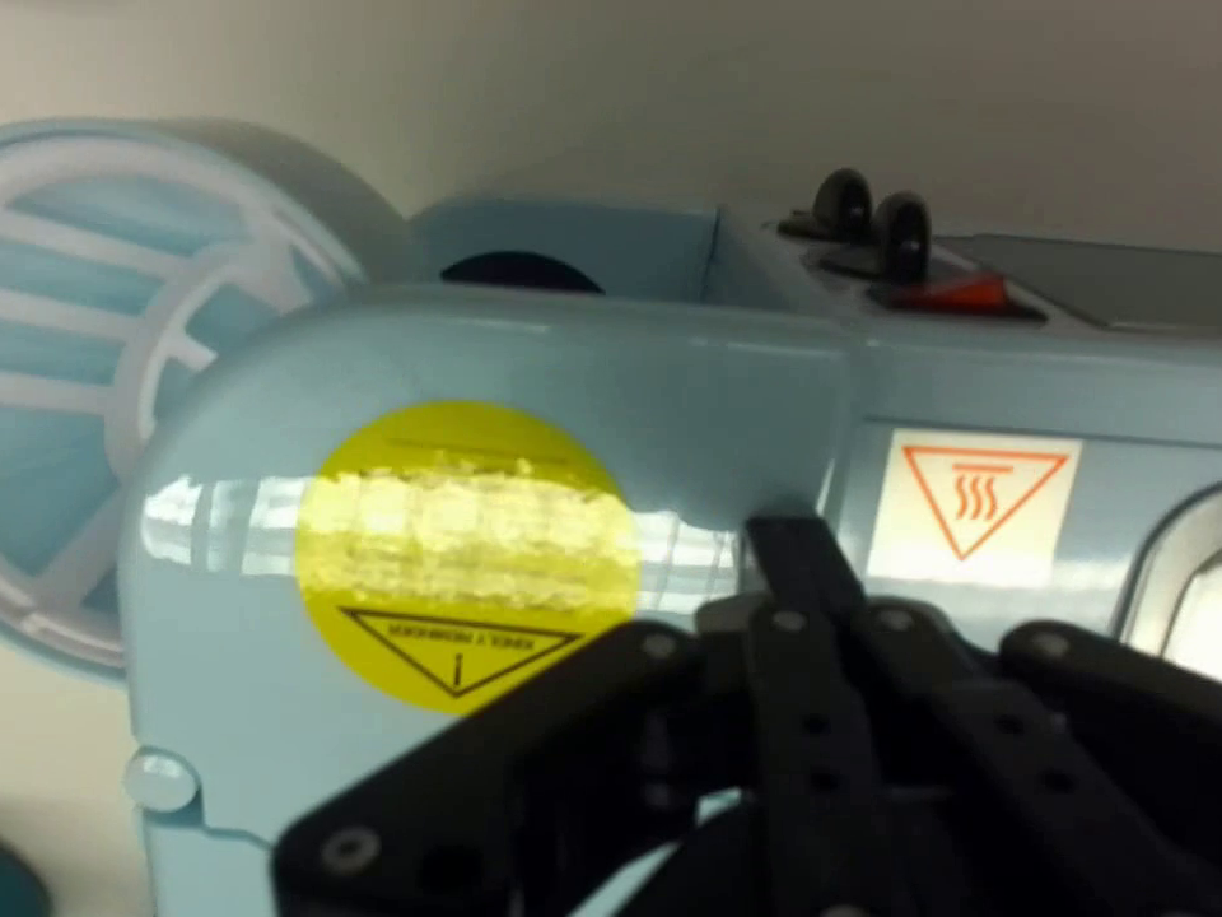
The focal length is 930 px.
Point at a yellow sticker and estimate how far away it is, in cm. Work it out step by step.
Location: (466, 547)
Edges: (317, 629), (597, 463)
Apparent span = √((597 - 317)² + (629 - 463)²) = 326 px
Real span ≈ 6.4 cm
Depth = focal length · real span / apparent span = 930 · 6.4 / 326 = 18.3 cm
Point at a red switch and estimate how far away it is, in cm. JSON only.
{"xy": [976, 296], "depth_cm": 17.8}
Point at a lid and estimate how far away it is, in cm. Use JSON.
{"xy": [504, 349], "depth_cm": 15.9}
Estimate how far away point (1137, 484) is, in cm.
17.6
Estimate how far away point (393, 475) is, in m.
0.167
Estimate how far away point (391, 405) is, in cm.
16.2
